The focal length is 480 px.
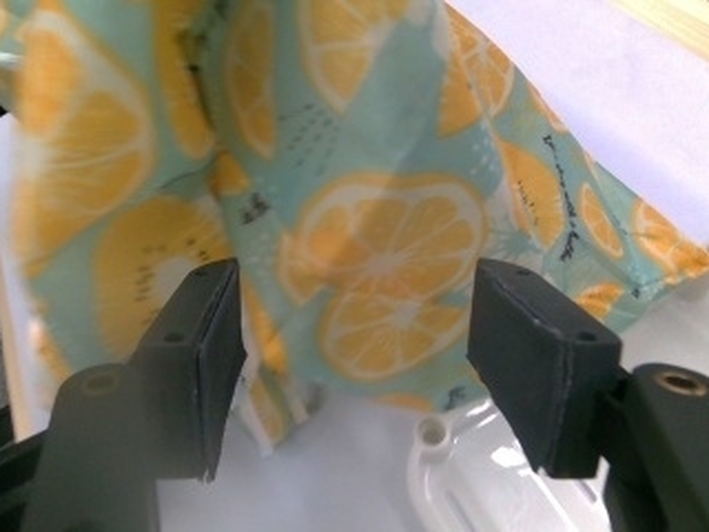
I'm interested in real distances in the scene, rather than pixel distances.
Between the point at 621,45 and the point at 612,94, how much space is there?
1.95 inches

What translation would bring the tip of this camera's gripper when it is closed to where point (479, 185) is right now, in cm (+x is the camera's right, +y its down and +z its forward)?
(4.0, -3.2, 4.5)

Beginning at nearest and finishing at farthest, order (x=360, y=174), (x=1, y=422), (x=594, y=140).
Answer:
(x=360, y=174) → (x=594, y=140) → (x=1, y=422)

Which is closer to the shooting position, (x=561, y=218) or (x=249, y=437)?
(x=561, y=218)

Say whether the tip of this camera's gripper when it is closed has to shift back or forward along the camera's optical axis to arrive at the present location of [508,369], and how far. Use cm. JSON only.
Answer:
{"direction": "back", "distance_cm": 2.4}

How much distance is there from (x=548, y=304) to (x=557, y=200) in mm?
121

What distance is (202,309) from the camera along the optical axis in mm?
79

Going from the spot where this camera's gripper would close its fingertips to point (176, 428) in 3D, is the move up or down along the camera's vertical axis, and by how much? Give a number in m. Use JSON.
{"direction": "down", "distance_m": 0.019}

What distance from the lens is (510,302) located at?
0.09 meters

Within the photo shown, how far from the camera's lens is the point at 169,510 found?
0.25m

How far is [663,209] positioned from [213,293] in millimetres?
299

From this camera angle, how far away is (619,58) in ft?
1.17

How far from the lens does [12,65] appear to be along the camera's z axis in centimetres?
16.8

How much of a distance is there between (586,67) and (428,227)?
0.28m

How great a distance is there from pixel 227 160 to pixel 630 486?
133 mm

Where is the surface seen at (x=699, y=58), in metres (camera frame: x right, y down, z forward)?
(0.235, -0.142, 0.349)

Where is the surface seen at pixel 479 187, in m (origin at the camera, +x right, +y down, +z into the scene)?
(0.040, -0.025, 0.158)

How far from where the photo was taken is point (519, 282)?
0.09 m

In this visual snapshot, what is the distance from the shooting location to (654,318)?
265 mm

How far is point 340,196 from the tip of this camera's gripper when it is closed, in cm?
4.8

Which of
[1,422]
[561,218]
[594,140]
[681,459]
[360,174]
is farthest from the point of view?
[1,422]

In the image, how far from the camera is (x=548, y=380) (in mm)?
77

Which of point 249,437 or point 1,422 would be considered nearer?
point 249,437

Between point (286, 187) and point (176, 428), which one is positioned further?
point (286, 187)

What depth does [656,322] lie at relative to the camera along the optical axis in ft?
0.86

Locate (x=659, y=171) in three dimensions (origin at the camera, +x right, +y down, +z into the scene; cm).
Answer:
(18.6, -5.8, 31.0)

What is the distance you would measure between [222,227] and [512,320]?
0.11 metres
